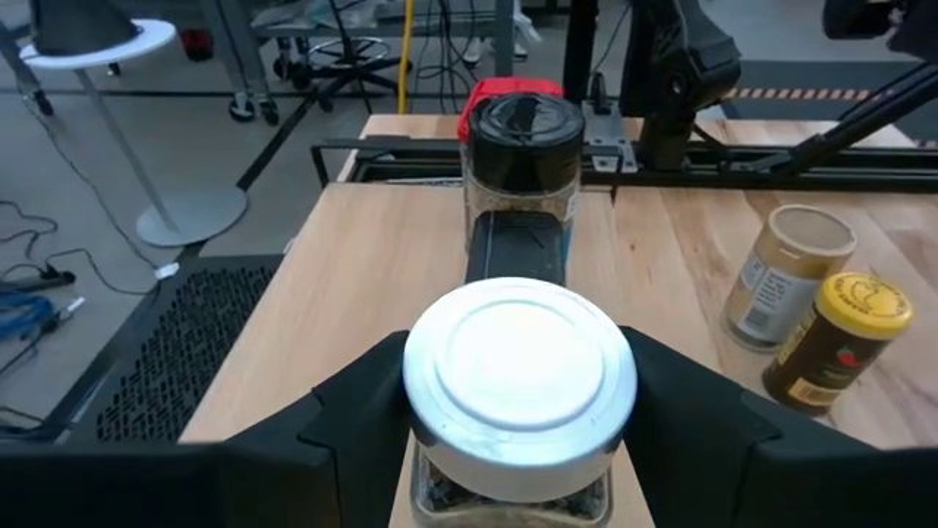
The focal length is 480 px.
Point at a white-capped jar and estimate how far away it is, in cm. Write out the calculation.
Position in the image: (519, 365)
Endpoints: (411, 402), (633, 402)
Size in pixels = 633 − 411 = 222 px
True size ≈ 4.1 cm
Distance = focal length × true size / size in pixels = 480 × 4.1 / 222 = 8.9 cm
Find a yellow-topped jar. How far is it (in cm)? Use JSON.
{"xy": [858, 317], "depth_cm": 29.4}
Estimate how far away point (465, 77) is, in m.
2.720
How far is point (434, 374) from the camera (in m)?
0.094
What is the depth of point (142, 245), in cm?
175.1
